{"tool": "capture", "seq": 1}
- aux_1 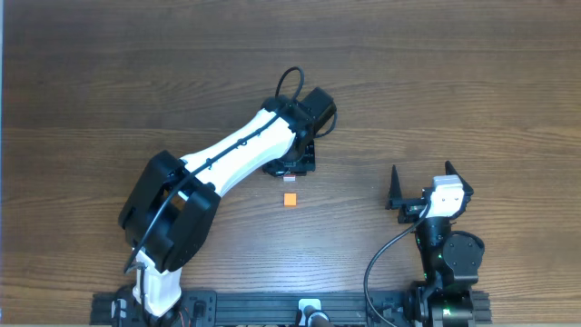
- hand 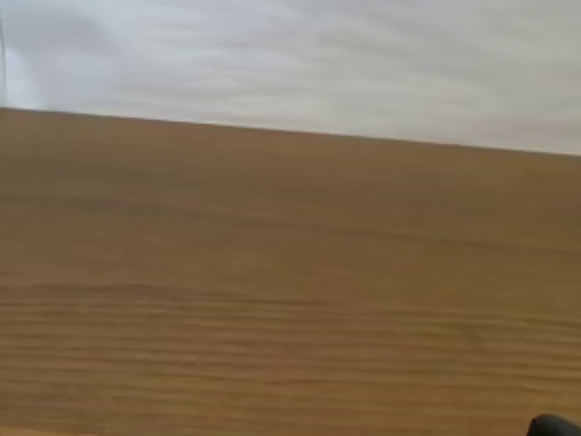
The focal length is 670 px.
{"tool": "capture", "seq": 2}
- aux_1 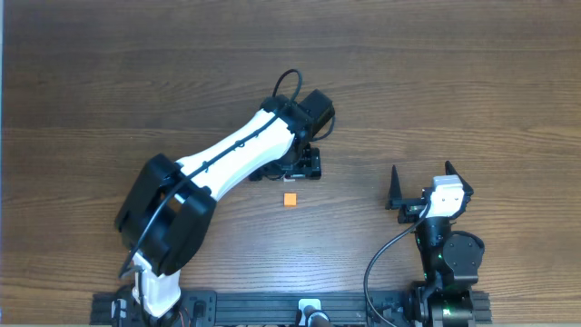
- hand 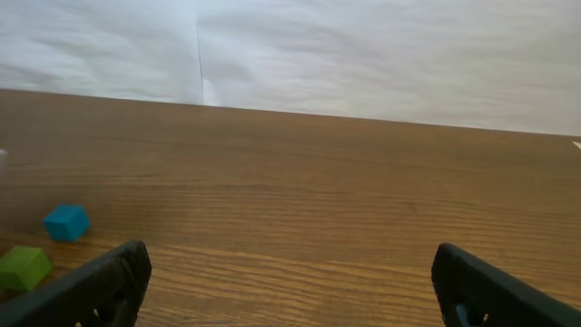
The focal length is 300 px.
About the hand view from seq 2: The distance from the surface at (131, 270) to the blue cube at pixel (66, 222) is 11.2 inches.
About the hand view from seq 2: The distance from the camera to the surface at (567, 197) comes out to 16.8 inches.
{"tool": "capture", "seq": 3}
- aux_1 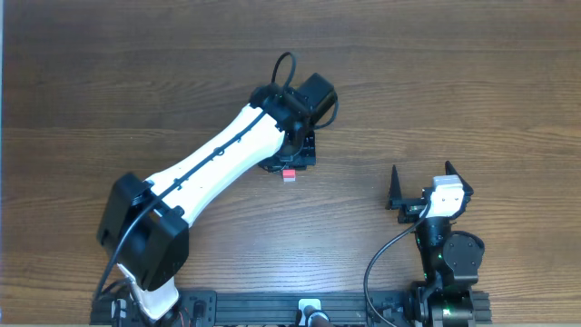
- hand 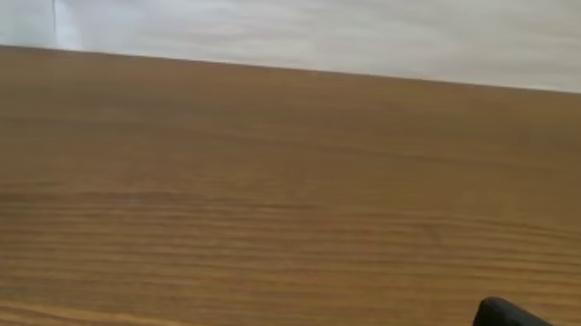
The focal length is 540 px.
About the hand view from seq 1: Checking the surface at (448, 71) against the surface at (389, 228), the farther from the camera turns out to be the surface at (448, 71).
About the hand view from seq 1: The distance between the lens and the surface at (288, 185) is 21.5 inches.
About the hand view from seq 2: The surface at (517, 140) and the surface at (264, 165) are 19.8 inches apart.
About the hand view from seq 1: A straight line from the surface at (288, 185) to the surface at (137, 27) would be 8.0 inches long.
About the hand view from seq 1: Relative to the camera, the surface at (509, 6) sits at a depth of 23.3 inches.
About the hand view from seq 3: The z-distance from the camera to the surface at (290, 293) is 13.2 inches.
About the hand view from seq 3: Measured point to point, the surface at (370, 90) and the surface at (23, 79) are 14.8 inches apart.
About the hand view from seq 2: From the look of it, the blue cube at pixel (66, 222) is 12.0 inches from the camera.
